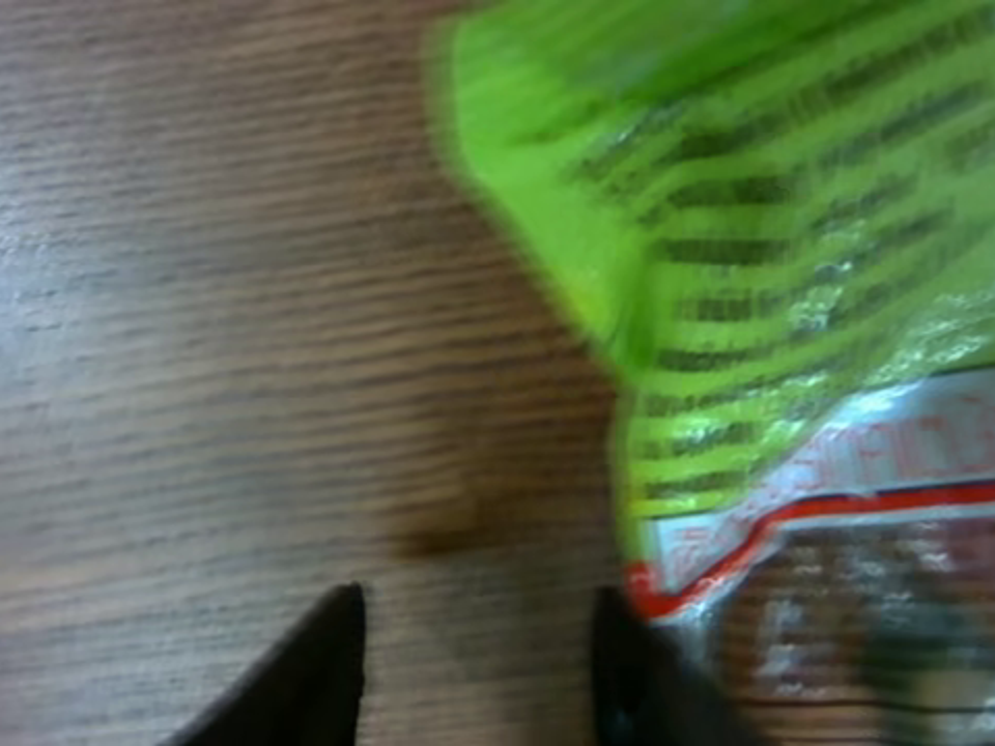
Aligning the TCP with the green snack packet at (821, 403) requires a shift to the right.
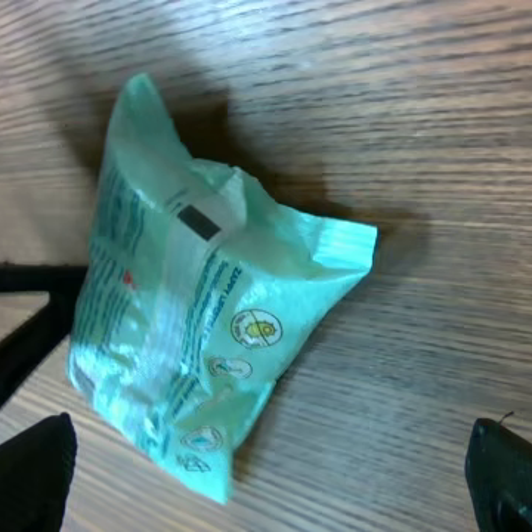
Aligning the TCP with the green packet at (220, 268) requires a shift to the left.
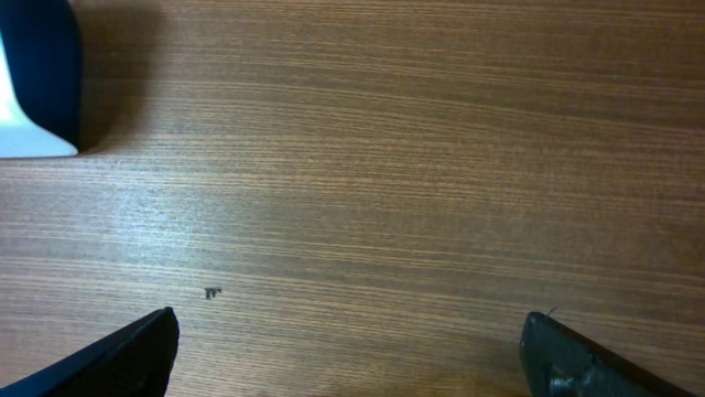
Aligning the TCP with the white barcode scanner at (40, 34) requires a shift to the left.
